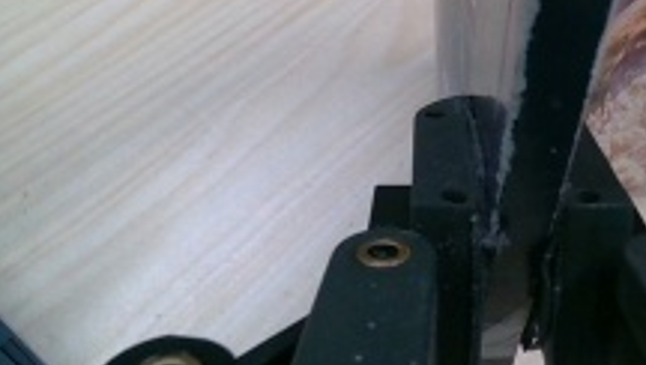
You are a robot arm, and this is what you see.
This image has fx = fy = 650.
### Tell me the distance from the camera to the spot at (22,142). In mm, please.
264 mm

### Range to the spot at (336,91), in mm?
276 mm

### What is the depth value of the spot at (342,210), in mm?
243 mm

